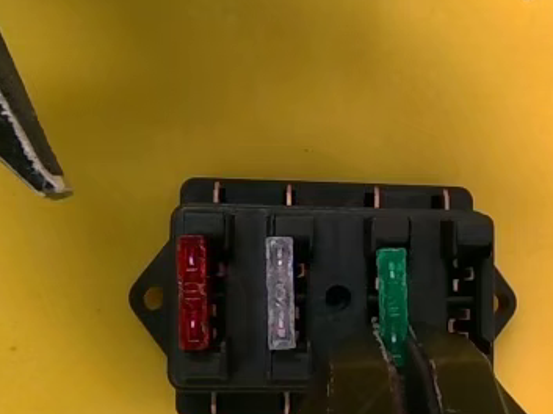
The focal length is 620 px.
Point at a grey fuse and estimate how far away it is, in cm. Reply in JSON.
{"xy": [282, 294], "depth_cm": 11.2}
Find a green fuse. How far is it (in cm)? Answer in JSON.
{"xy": [390, 303], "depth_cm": 11.2}
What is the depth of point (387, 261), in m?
0.114
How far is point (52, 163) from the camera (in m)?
0.086
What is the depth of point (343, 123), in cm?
14.3
